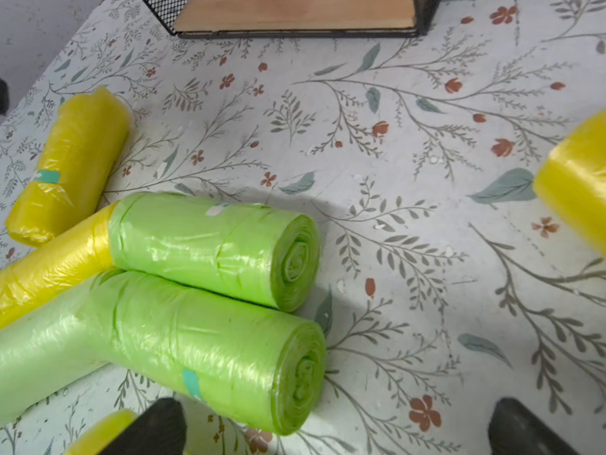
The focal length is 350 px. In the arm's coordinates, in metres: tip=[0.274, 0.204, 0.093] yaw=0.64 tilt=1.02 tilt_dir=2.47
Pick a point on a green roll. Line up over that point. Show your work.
Green roll: pixel (241, 251)
Where the gripper would land: (404, 424)
Gap right in the picture: about -0.065 m
Gap up in the picture: about 0.071 m
Picture right, in the arm's axes = (cos(yaw), sin(yaw)) = (cos(0.64), sin(0.64)) = (0.802, 0.597)
Picture up, in the arm's axes = (-sin(yaw), cos(yaw)) = (-0.597, 0.802)
Move = gap right * picture right + gap up * picture up = -0.065 * (0.802, 0.597) + 0.071 * (-0.597, 0.802) = (-0.095, 0.018) m
Target = tip + move = (0.274, 0.204) + (-0.095, 0.018) = (0.179, 0.222) m
Length of the move = sqrt((-0.095)^2 + 0.018^2) = 0.097 m
Lined up already (within 0.02 m)? 0.097 >= 0.02, so no
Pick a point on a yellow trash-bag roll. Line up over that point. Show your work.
Yellow trash-bag roll: pixel (58, 199)
Where the gripper would land: (404, 424)
Gap right in the picture: about -0.263 m
Gap up in the picture: about 0.148 m
Picture right, in the arm's axes = (cos(yaw), sin(yaw)) = (cos(0.64), sin(0.64)) = (0.802, 0.597)
Picture up, in the arm's axes = (-sin(yaw), cos(yaw)) = (-0.597, 0.802)
Move = gap right * picture right + gap up * picture up = -0.263 * (0.802, 0.597) + 0.148 * (-0.597, 0.802) = (-0.299, -0.038) m
Target = tip + move = (0.274, 0.204) + (-0.299, -0.038) = (-0.025, 0.166) m
Length of the move = sqrt((-0.299)^2 + (-0.038)^2) = 0.301 m
Lined up already (within 0.02 m)? 0.301 >= 0.02, so no
